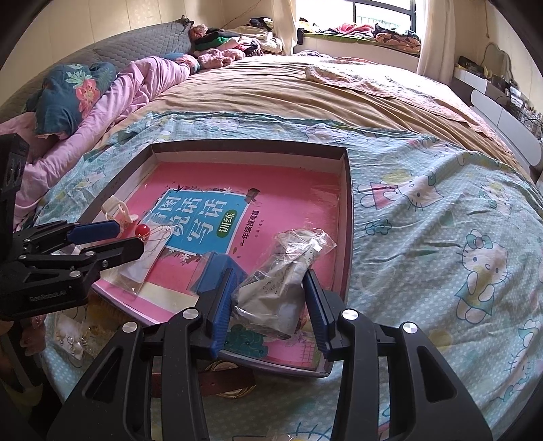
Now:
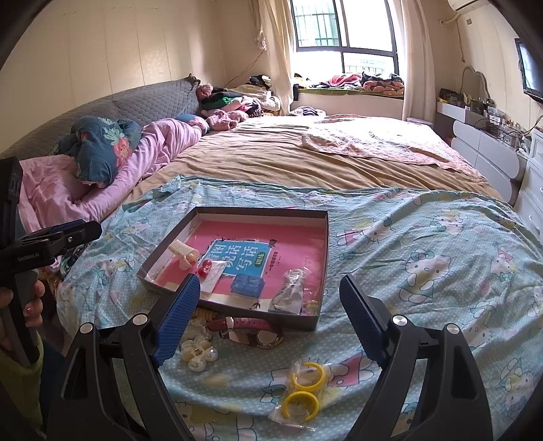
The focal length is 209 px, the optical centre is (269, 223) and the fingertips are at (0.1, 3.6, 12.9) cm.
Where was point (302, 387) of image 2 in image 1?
out of view
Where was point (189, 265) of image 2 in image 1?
[122, 230]
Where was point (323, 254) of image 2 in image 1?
[340, 220]
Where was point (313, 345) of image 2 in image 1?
[310, 403]
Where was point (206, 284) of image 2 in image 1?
[139, 267]
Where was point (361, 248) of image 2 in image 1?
[400, 217]
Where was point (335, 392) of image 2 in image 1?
out of view
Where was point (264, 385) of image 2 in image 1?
out of view
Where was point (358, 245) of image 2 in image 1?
[396, 210]
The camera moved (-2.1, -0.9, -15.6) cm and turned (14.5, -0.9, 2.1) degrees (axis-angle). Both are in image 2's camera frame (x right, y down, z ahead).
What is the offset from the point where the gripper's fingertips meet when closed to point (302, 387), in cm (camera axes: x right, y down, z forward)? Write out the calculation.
Same point in image 1: out of view, so can't triangulate
Depth by eye ≈ 16.3 cm
Right of the camera ≈ 3.4 cm
Down from the camera ≈ 17.0 cm
Offset = (right, down, depth) − fingertips = (3.4, 17.0, 16.3) − (0.1, 3.6, 12.9) = (3.3, 13.4, 3.4) cm
Between the fingers? no
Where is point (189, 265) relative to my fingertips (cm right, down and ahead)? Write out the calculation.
Same point in image 1: (122, 230)
Lens distortion: too large to triangulate
Depth by eye ≈ 33.9 cm
Right of the camera ≈ -14.0 cm
Down from the camera ≈ 7.4 cm
Offset = (right, down, depth) − fingertips = (-14.0, 7.4, 33.9) − (0.1, 3.6, 12.9) = (-14.1, 3.8, 21.0) cm
Between the fingers? no
